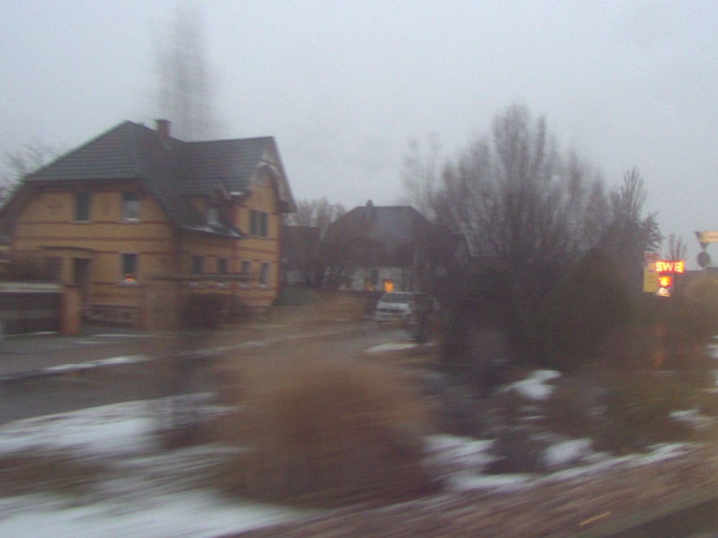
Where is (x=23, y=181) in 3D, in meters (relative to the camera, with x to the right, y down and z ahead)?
(-16.24, -4.11, 32.23)

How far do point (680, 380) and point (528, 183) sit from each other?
10.7 meters

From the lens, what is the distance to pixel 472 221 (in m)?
19.6

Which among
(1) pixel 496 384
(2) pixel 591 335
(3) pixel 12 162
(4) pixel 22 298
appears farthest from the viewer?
(3) pixel 12 162

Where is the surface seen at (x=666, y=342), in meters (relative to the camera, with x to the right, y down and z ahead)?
(4.60, 1.05, 9.01)

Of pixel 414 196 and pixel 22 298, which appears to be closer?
pixel 414 196

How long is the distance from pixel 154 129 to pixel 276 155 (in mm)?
30398

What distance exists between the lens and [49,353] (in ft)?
55.8

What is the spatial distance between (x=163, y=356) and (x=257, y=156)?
97.0ft

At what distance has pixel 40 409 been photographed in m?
9.71

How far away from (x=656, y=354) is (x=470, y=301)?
8.89 feet

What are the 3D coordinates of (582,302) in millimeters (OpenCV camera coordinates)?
(4145, 590, 11290)

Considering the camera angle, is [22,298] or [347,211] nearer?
[22,298]

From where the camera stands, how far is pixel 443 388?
1009 centimetres

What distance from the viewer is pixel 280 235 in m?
44.2

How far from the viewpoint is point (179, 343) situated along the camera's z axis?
642 centimetres

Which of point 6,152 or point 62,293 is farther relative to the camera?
point 6,152

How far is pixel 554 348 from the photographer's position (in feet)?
38.2

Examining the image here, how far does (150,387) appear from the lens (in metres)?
6.49

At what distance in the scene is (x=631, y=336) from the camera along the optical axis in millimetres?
8949

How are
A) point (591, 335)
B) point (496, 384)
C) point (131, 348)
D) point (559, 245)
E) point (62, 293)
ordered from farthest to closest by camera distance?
point (62, 293) > point (559, 245) > point (591, 335) > point (496, 384) > point (131, 348)

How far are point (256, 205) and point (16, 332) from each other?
50.8 ft

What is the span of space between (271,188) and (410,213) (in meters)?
20.5
